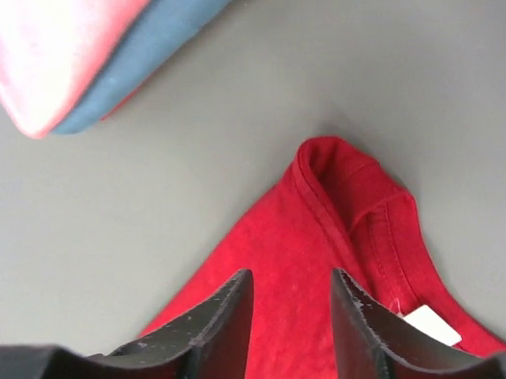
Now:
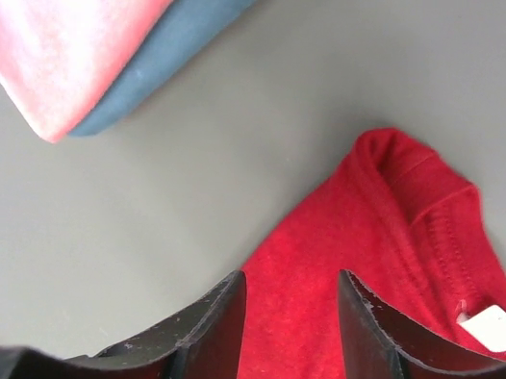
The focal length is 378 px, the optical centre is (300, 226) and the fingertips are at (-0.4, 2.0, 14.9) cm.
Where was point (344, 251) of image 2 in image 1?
[291, 249]
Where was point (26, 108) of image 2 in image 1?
[14, 107]
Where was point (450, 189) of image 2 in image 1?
[386, 194]
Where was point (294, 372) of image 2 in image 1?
[250, 362]
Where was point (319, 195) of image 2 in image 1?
[268, 198]
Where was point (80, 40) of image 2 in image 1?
[58, 50]
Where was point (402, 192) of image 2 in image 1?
[342, 197]
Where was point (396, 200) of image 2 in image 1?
[333, 204]
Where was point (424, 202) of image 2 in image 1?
[362, 206]
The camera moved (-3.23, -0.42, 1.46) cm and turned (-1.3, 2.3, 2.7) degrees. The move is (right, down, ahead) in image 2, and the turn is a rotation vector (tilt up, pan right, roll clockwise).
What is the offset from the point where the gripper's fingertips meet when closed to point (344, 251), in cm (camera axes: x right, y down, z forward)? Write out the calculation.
Match in image 1: (291, 249)
Lens distortion: small
With the camera's turn undone = (291, 249) rotated by (1.3, -2.3, -2.7) degrees = (277, 241)
Shift in x = 277 − 344 = -67 px
Pixels from centre = 277 − 300 = -23 px
Depth = (focal length × move right − pixels from centre × move ahead) ÷ shift = (378 × (-3.23) − (-23) × 1.46) ÷ (-67) = (-1220.94 − (-33.58)) ÷ (-67) = -1187.36 ÷ (-67) = 17.7 cm
Right of the camera = (x − centre x) × depth ÷ focal length = (344 − 300) × 17.7 ÷ 378 = 2.1 cm
Down from the camera = (y − centre y) × depth ÷ focal length = (251 − 226) × 17.7 ÷ 378 = 1.2 cm
From the fingertips = (right, down, depth) − fingertips = (2.1, 1.2, 17.7) − (-0.4, 2.0, 14.9) = (2.5, -0.8, 2.8) cm
Would closing now pinch that exact spot? no
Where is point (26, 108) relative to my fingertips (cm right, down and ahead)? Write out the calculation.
Match in image 1: (14, 107)
Lens distortion: small
With the camera's turn undone = (14, 107) rotated by (1.3, -2.3, -2.7) degrees = (-19, 108)
Shift in x = -19 − 26 = -45 px
Pixels from centre = -19 − 300 = -319 px
Depth = (focal length × move right − pixels from centre × move ahead) ÷ shift = (378 × (-3.23) − (-319) × 1.46) ÷ (-45) = (-1220.94 − (-465.74)) ÷ (-45) = -755.2 ÷ (-45) = 16.8 cm
Right of the camera = (x − centre x) × depth ÷ focal length = (26 − 300) × 16.8 ÷ 378 = -12.2 cm
Down from the camera = (y − centre y) × depth ÷ focal length = (108 − 226) × 16.8 ÷ 378 = -5.2 cm
From the fingertips = (right, down, depth) − fingertips = (-12.2, -5.2, 16.8) − (-0.4, 2.0, 14.9) = (-11.8, -7.2, 1.9) cm
Would closing now pinch that exact spot? no
